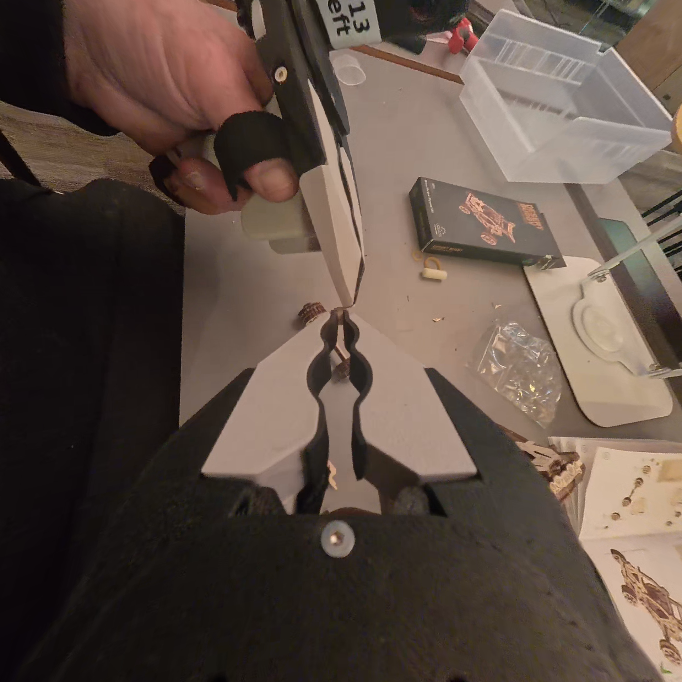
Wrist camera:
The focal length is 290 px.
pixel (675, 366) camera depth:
395 millimetres.
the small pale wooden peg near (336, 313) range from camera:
132 millimetres.
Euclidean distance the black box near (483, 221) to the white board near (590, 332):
189 millimetres.
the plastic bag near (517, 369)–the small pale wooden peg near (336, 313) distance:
245 millimetres.
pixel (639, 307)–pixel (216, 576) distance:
599 millimetres.
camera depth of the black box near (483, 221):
340 millimetres.
